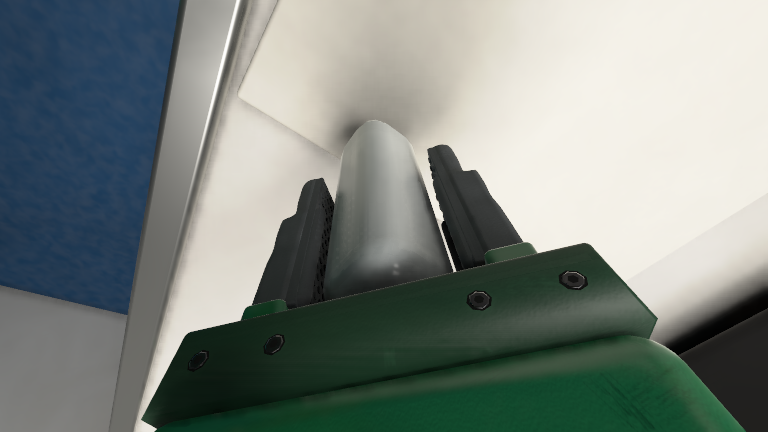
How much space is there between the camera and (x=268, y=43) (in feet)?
0.532

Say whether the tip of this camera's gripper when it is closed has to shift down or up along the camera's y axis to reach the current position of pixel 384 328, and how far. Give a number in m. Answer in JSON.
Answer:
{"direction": "down", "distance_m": 0.037}

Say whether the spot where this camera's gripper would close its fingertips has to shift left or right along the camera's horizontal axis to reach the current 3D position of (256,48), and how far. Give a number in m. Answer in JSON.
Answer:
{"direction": "left", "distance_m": 0.067}

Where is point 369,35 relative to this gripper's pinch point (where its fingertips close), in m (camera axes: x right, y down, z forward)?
(-0.007, -0.081, 0.010)

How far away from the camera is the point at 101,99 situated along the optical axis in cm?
97.3

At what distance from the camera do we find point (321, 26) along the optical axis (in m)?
0.159

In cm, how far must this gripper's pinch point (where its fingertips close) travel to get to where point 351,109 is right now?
6.2

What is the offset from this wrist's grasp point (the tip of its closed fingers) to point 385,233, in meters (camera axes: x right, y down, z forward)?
(0.002, 0.019, -0.068)

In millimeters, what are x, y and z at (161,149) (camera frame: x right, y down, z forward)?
(-139, -42, 192)

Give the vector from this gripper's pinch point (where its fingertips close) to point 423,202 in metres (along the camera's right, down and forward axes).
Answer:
(0.016, 0.009, -0.039)

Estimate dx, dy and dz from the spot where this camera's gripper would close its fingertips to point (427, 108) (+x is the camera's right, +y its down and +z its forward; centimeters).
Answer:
(2.8, -5.1, 3.4)

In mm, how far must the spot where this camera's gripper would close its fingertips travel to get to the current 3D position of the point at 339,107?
64

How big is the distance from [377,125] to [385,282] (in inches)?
3.89

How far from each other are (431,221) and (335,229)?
0.034 meters

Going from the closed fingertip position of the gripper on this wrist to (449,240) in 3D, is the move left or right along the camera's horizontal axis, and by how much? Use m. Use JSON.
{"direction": "right", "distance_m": 0.027}

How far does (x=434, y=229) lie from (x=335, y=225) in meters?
0.035

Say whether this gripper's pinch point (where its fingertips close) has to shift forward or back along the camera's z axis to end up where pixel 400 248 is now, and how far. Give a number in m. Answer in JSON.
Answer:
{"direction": "back", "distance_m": 0.071}

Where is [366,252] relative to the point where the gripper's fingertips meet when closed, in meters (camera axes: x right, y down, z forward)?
(-0.004, 0.024, -0.071)

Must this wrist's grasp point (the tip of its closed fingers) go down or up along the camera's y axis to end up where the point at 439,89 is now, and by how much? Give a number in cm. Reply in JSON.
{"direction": "up", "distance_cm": 6.0}

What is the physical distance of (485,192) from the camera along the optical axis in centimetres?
10.3
